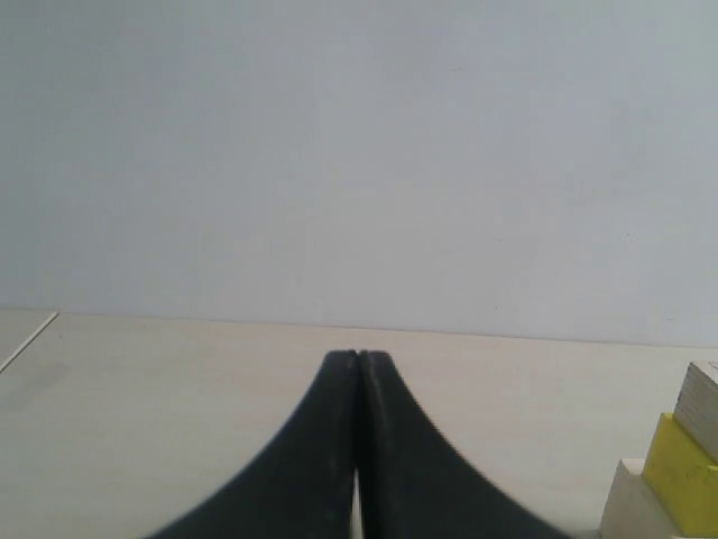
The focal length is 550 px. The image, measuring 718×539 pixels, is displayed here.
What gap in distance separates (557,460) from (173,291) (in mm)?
517

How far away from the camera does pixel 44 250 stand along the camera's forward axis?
0.735m

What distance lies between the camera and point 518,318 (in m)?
0.774

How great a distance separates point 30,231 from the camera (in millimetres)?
725

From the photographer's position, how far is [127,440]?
1.790 feet

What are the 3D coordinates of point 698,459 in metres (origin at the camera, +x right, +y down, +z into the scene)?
(0.231, 0.145, 0.376)

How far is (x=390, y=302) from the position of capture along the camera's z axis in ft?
2.507

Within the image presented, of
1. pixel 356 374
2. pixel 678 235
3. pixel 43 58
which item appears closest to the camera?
pixel 356 374

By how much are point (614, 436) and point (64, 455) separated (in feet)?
1.824

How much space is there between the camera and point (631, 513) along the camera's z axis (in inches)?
17.02

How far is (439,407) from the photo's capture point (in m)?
0.623

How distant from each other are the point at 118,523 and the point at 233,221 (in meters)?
0.370

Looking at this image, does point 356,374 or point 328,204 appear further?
point 328,204

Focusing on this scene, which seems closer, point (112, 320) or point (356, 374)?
point (356, 374)

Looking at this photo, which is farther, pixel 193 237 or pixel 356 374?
pixel 193 237

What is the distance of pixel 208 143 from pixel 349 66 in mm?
196

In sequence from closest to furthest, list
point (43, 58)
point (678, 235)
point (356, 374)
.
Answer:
1. point (356, 374)
2. point (43, 58)
3. point (678, 235)

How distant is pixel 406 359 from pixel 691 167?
1.407ft

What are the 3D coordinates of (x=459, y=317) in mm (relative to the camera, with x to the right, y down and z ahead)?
(144, 102, 774)

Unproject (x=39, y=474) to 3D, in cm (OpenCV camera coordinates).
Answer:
(-28.4, 20.6, 50.0)

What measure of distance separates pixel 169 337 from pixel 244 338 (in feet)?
0.311

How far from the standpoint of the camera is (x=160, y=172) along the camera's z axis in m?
0.695

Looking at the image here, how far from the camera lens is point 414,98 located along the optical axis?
65.9cm
